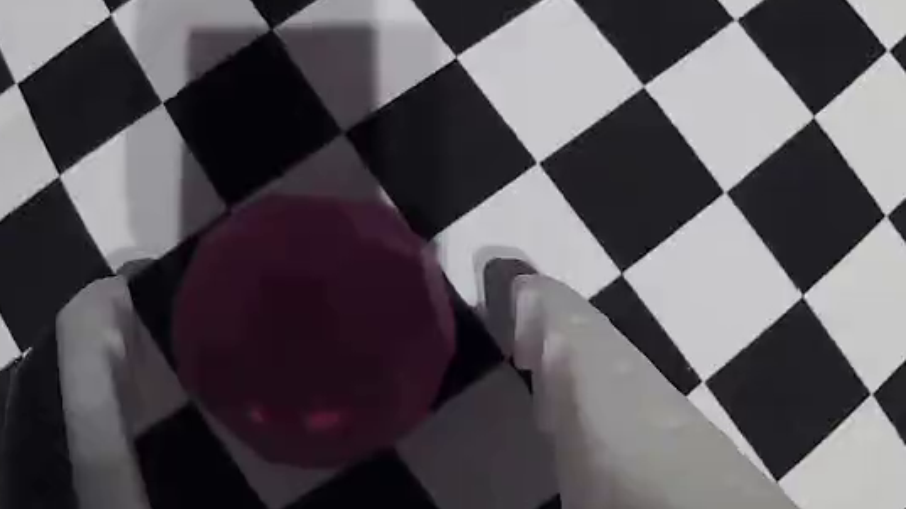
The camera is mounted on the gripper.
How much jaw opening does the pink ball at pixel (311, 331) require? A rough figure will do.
3 centimeters.
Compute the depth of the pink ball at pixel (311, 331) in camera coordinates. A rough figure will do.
10 centimeters.
